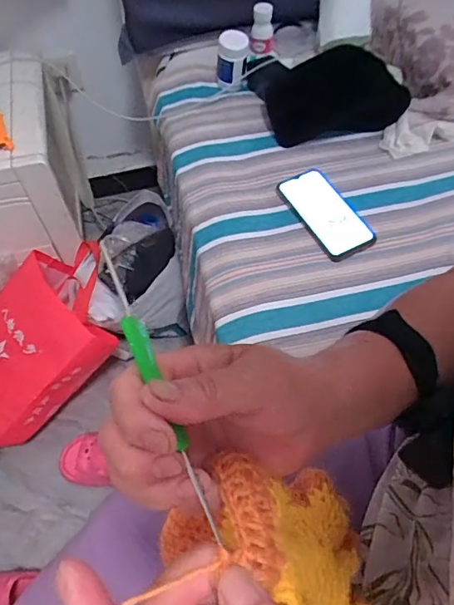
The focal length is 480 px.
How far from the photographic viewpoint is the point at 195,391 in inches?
7.93

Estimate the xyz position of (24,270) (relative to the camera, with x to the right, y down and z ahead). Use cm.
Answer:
(-43.4, -6.9, 101.9)

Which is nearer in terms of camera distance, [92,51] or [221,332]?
[221,332]

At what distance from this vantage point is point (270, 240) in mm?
708

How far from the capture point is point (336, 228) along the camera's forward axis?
712mm

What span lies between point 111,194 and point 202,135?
0.710m

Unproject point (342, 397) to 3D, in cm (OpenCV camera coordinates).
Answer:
(6.3, 5.2, 25.8)

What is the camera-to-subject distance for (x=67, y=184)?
1.410m

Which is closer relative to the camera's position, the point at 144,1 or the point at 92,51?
the point at 144,1

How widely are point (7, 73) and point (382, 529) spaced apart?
3.687ft

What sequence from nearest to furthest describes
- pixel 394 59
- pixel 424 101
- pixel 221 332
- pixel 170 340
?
pixel 221 332 → pixel 424 101 → pixel 394 59 → pixel 170 340

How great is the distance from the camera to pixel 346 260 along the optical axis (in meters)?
0.688

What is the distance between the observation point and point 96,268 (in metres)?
1.000

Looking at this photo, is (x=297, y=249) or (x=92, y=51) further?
(x=92, y=51)

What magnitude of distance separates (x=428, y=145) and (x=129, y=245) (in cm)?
61.8

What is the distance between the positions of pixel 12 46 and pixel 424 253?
107.5cm

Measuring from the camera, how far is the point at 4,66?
3.397 ft

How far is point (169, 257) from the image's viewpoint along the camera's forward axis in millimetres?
1019

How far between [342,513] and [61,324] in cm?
72.6

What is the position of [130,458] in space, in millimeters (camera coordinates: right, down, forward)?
(-39, 64, 195)

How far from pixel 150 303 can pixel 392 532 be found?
0.736m

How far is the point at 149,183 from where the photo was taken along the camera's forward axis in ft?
4.867

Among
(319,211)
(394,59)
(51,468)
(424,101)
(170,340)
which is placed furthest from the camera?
(170,340)
